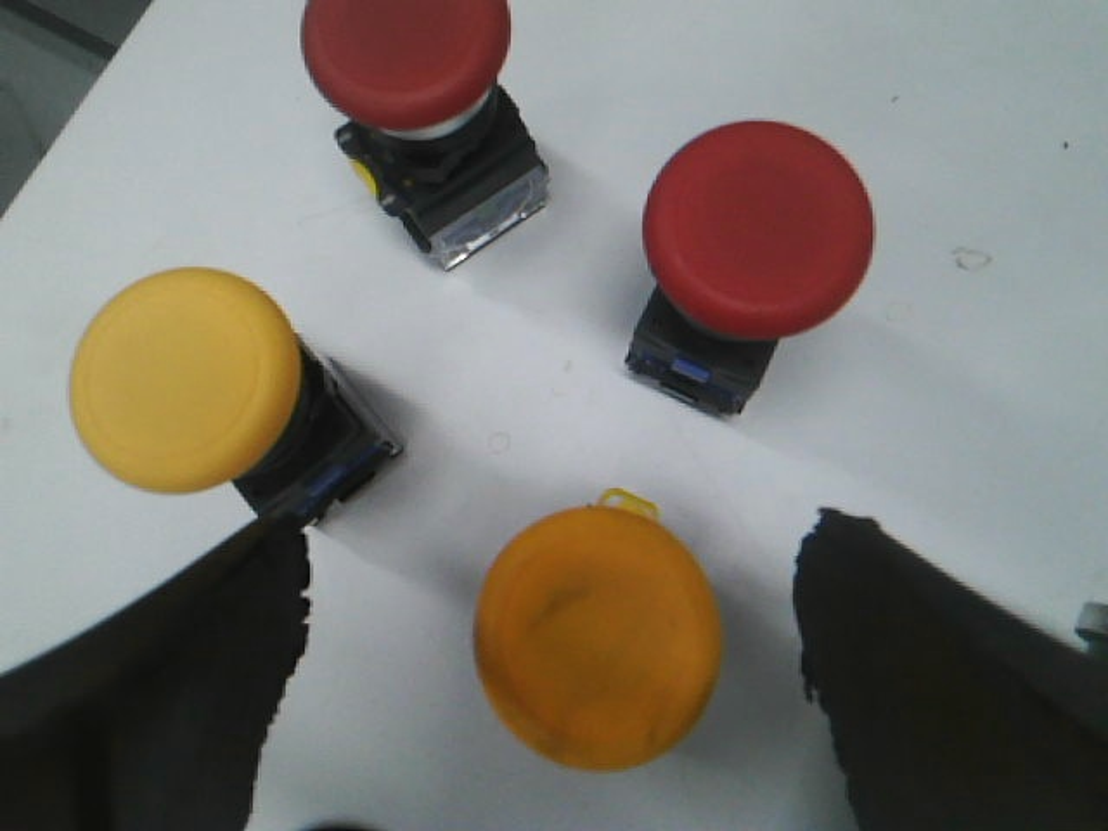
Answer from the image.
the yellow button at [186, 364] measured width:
1.5 inches
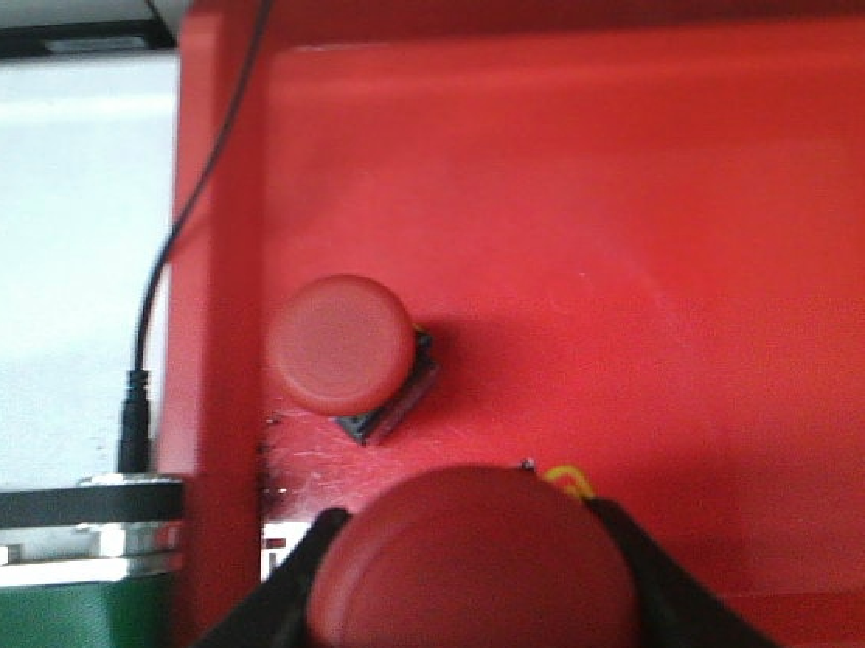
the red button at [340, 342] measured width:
1.5 inches
